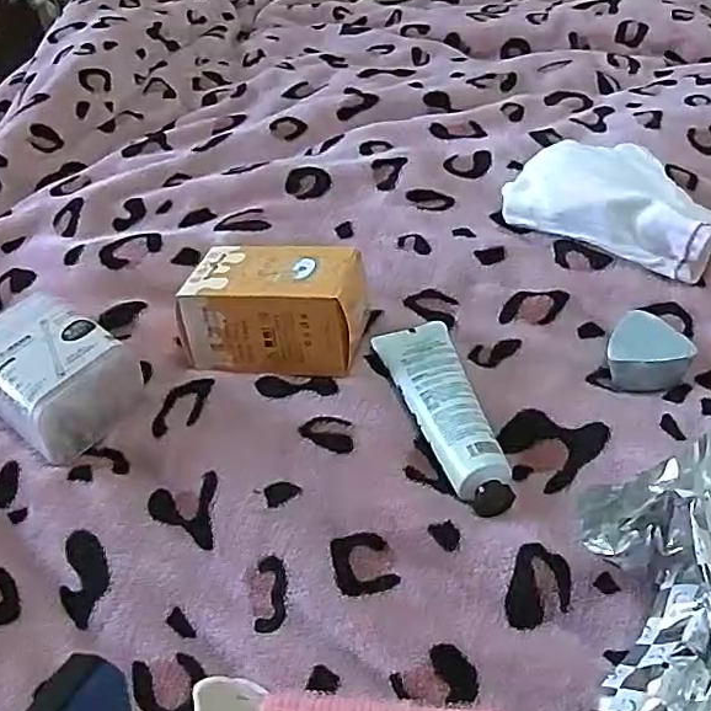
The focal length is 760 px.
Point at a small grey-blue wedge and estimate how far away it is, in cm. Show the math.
Pixel: (648, 352)
Edges: (608, 340), (687, 375)
Size in the image = √((687 − 608)² + (375 − 340)²) = 86 px
Real size ≈ 4.1 cm
Depth = focal length × real size ÷ size in the image = 760 × 4.1 ÷ 86 = 36.2 cm
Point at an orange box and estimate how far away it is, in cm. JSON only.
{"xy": [271, 309], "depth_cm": 33.1}
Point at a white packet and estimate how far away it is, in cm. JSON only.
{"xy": [49, 377], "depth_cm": 30.5}
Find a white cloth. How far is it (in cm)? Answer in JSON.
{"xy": [615, 204], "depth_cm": 39.0}
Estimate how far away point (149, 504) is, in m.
0.31
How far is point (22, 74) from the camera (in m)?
0.59
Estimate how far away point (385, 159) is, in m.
0.46
